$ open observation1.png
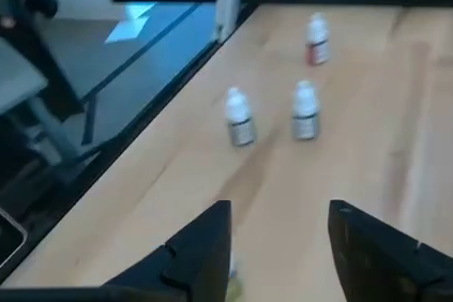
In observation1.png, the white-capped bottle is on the right.
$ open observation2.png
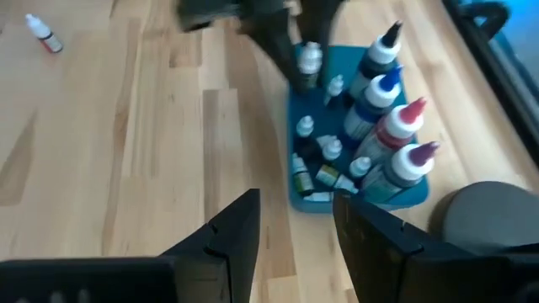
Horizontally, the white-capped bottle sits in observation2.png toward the left.
